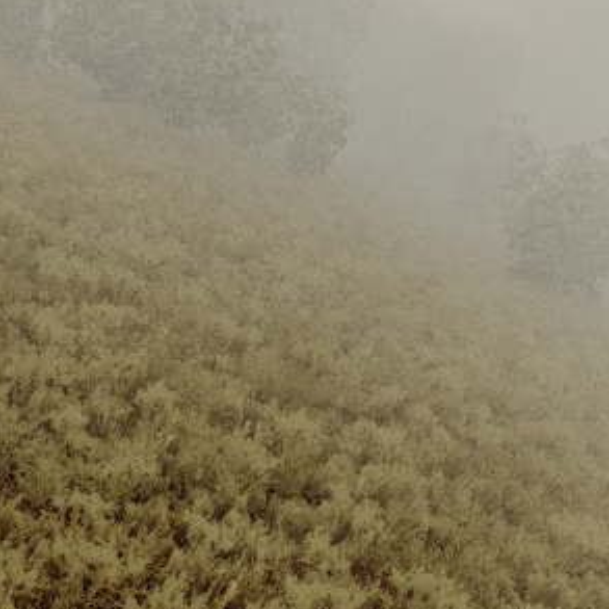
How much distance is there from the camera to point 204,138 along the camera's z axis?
29391 mm

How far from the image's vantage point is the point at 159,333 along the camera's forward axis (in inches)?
345

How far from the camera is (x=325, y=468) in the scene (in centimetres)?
687

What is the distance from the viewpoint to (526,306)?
21.7 metres

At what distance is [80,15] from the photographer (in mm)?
24966

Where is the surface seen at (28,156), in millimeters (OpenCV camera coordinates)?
(-5363, -2888, 13992)

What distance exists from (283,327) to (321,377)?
168 centimetres

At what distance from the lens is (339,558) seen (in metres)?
5.95

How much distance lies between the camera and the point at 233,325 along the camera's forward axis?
9.40 metres

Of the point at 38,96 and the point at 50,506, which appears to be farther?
the point at 38,96

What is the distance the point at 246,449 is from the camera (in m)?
6.32

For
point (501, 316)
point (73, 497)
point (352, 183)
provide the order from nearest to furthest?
point (73, 497), point (501, 316), point (352, 183)

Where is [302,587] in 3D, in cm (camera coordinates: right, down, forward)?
(0, 203, 474)

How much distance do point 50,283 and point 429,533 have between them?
575cm

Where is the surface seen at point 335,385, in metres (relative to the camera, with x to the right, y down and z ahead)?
(0.46, 1.10, 8.92)

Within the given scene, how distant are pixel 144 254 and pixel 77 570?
24.1ft

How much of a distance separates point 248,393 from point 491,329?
9102 mm

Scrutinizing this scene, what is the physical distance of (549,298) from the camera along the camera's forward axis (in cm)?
2338

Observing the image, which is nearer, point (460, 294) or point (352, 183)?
point (460, 294)

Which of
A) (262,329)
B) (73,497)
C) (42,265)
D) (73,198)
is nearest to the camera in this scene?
(73,497)

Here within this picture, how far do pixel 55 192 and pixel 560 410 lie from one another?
9.94 meters
